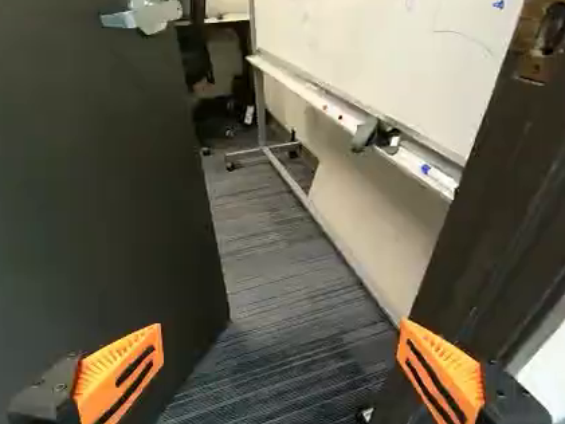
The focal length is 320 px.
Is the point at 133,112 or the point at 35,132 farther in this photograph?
the point at 133,112

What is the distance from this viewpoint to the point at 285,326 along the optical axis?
1.20 meters

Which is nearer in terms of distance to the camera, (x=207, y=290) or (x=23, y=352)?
(x=23, y=352)

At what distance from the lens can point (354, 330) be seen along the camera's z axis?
1.18m

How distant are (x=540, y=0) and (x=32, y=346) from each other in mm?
789

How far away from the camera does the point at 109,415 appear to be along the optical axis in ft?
0.41

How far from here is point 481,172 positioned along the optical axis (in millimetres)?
310

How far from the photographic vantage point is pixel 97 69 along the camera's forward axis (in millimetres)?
575

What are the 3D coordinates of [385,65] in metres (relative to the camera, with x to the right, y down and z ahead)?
(0.272, -0.385, 0.924)

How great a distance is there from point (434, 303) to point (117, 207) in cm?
60.2

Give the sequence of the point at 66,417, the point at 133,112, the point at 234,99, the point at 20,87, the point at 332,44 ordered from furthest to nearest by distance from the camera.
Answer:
the point at 234,99 > the point at 332,44 > the point at 133,112 > the point at 20,87 > the point at 66,417

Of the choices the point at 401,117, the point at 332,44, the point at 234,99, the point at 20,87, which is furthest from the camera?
the point at 234,99

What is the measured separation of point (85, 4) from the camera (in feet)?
1.77

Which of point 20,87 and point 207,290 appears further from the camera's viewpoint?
point 207,290

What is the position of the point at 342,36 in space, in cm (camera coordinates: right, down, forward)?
(18.6, -54.1, 109.7)

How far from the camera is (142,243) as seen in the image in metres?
0.74

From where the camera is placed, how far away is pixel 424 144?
816 millimetres

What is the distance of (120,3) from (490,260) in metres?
0.69

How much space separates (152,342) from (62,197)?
511 mm

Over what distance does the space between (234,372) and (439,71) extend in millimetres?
1033

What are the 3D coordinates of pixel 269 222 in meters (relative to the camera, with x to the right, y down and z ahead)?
(-0.078, 0.060, 1.751)

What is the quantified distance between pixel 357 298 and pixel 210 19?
2.32 m

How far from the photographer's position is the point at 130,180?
26.64 inches
